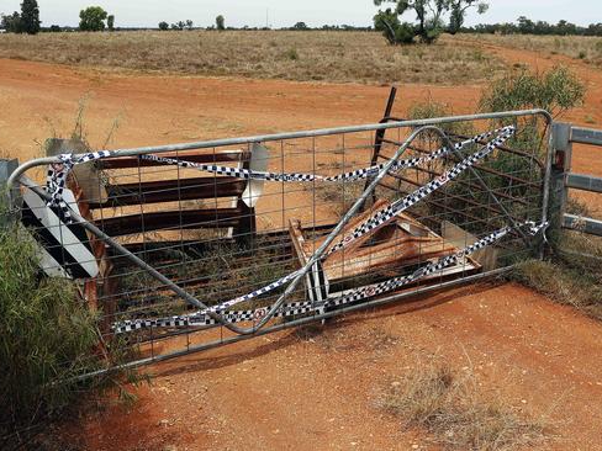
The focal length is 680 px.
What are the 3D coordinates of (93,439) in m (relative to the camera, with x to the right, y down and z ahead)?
(-1.22, 1.26, 4.02)

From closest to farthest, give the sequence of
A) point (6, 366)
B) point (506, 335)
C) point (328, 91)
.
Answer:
point (6, 366) → point (506, 335) → point (328, 91)

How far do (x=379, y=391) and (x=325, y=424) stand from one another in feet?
1.70

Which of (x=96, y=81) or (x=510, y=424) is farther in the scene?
(x=96, y=81)

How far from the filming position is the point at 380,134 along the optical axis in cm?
755

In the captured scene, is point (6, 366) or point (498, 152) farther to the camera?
point (498, 152)

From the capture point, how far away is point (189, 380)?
474 centimetres

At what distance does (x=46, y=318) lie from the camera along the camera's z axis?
376cm

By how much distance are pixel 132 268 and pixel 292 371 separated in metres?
2.14

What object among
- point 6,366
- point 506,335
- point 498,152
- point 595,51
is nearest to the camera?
point 6,366

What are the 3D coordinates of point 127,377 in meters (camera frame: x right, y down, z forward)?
(-1.15, 1.01, 4.52)

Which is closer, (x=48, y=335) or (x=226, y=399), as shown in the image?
(x=48, y=335)

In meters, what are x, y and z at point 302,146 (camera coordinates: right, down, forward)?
(0.04, -1.56, 13.32)

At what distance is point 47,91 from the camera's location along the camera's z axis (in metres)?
23.5

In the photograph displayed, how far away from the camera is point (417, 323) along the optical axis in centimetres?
557

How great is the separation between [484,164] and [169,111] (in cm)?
1350

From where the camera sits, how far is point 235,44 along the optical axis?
57294 mm

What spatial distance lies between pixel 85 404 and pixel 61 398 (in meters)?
0.25

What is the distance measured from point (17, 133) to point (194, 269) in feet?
34.6

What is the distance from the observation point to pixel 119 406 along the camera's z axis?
171 inches

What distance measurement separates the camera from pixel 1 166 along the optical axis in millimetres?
4041

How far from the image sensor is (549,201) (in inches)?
259

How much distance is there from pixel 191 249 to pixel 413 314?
2206 mm
